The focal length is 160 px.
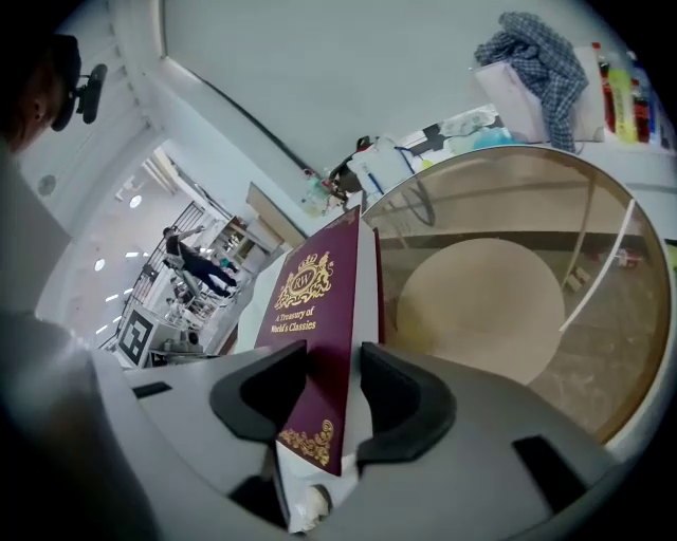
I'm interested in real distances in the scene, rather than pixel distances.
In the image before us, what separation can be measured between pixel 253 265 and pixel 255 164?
1914mm

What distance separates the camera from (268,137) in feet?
3.257

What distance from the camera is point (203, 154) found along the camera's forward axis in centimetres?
124.9

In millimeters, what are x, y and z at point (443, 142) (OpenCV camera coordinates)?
(403, -471, 445)

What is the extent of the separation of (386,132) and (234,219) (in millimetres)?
2330

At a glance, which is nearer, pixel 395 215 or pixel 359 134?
pixel 395 215

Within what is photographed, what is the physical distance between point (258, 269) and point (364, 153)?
2383 mm

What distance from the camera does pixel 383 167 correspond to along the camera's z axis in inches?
22.01

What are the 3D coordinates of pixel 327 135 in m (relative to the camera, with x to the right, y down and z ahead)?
(-0.054, -0.762, 0.776)

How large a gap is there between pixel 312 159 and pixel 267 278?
0.878 metres

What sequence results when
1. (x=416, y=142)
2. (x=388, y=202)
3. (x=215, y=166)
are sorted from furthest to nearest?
(x=215, y=166) > (x=416, y=142) > (x=388, y=202)

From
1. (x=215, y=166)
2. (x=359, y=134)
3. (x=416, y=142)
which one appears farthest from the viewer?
(x=215, y=166)

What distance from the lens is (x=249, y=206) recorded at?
1869mm

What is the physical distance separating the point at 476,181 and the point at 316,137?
0.895m

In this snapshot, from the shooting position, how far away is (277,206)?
1420 mm

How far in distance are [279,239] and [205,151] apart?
143.2 centimetres

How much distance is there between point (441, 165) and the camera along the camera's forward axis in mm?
370

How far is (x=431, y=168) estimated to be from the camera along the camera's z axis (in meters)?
0.391

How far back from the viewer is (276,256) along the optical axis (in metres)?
2.290

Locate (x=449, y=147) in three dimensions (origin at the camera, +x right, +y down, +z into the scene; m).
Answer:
(0.397, -0.423, 0.418)

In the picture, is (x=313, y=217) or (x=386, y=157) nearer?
(x=386, y=157)

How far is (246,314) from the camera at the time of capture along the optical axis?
31.49 inches

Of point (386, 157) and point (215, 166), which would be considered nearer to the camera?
point (386, 157)
